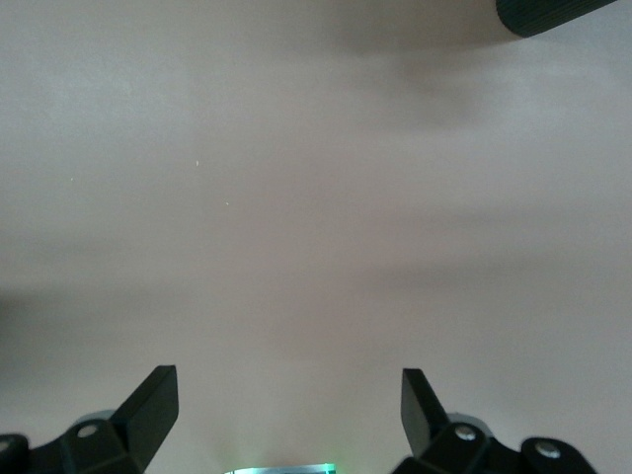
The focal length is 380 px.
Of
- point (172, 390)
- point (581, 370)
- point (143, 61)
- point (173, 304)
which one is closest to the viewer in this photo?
point (172, 390)

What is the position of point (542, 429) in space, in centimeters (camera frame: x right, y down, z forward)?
(40.0, 34.0, 67.5)

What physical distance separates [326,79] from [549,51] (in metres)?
0.30

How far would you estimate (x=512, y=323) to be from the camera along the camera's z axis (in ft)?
2.02

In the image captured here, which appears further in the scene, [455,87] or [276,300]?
[276,300]

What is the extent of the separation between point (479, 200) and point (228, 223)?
0.37 m

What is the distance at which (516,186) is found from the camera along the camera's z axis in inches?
21.87

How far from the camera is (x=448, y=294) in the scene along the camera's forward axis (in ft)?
1.96

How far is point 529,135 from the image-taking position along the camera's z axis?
537mm

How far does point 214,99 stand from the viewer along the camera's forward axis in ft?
1.66

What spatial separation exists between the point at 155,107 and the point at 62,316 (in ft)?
1.14

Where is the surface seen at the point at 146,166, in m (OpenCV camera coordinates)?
(-0.236, -0.099, 0.523)

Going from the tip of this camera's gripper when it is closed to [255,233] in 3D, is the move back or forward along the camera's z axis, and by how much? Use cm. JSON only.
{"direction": "forward", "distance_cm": 39.2}

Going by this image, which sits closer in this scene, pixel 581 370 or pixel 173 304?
pixel 173 304

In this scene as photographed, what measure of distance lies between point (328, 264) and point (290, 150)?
17.4 centimetres

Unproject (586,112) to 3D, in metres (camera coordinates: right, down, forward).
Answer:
(0.377, -0.178, 0.533)

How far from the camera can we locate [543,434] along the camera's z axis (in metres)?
0.68

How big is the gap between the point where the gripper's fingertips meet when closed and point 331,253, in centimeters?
40.8

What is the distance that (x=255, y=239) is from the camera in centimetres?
55.8

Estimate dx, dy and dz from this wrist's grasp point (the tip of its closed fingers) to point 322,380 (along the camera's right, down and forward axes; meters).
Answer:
(0.017, 0.174, 0.463)

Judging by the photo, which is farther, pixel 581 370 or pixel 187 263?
pixel 581 370

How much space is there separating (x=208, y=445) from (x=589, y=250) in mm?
699

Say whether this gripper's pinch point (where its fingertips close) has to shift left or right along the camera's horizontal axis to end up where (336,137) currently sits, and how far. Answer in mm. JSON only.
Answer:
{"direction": "right", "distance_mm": 35}

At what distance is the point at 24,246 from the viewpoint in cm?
54.3

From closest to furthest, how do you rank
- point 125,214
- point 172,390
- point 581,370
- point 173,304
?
point 172,390
point 125,214
point 173,304
point 581,370

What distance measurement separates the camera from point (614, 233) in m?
0.58

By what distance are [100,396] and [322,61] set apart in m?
0.62
